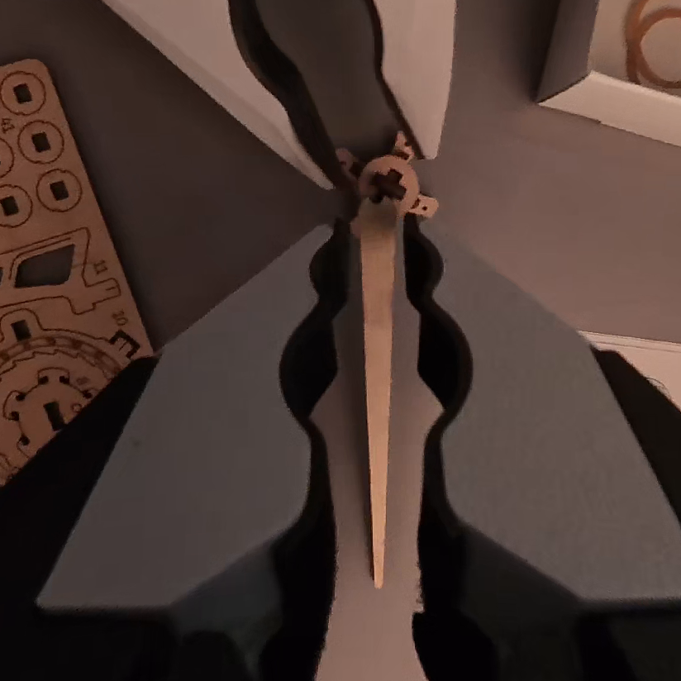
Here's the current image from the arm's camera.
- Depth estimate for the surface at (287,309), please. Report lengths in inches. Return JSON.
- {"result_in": 4.2}
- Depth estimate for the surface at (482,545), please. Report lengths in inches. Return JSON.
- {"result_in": 2.8}
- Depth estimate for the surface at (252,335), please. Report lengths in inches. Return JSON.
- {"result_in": 4.0}
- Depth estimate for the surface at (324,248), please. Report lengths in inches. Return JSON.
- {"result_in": 4.7}
